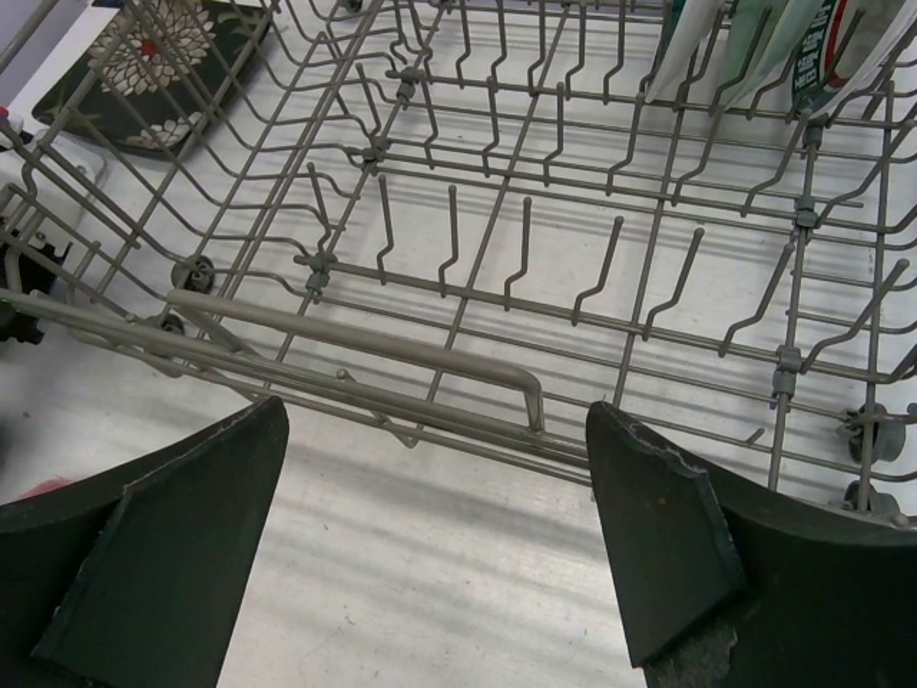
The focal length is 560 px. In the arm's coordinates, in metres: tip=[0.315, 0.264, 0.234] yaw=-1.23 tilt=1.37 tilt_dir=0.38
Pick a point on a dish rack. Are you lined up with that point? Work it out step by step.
Dish rack: at (440, 232)
Where the gripper would land if lowered vertically: (511, 541)
Gap right in the image ≈ -0.046 m
Gap up in the image ≈ 0.226 m
Image right, in the arm's axes = (cos(yaw), sin(yaw)) = (cos(-1.23), sin(-1.23)) = (0.334, -0.942)
Image up, in the arm's axes = (-sin(yaw), cos(yaw)) = (0.942, 0.334)
Move = gap right × image right + gap up × image up = -0.046 × (0.334, -0.942) + 0.226 × (0.942, 0.334) = (0.198, 0.119) m
New position = tip + move = (0.315, 0.264) + (0.198, 0.119) = (0.513, 0.383) m
Length of the move = √(0.198² + 0.119²) = 0.231 m
Lined up (within 0.02 m)? 0.231 ≥ 0.02, so no
